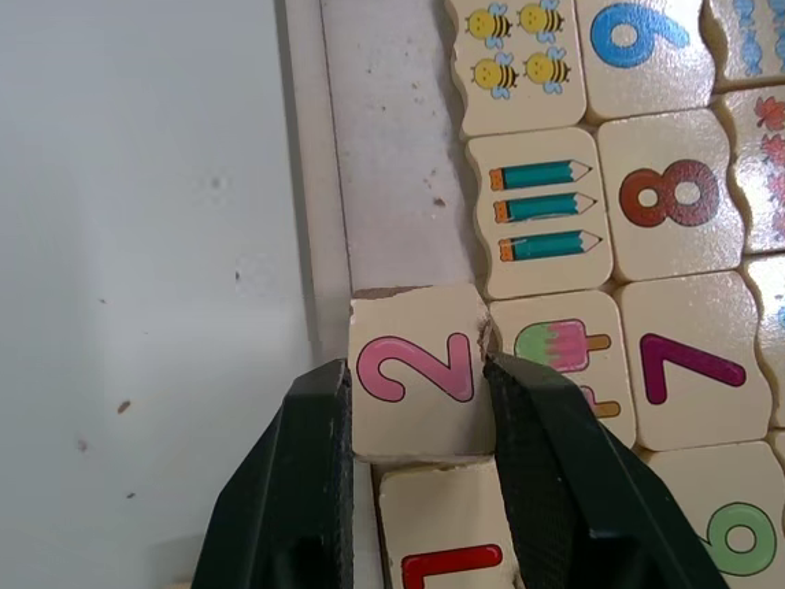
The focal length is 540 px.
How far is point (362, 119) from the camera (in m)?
0.123
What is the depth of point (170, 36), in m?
0.128
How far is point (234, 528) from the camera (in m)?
0.062
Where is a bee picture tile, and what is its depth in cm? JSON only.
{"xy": [518, 71], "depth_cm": 11.8}
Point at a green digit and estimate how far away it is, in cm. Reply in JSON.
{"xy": [743, 565], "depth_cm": 10.9}
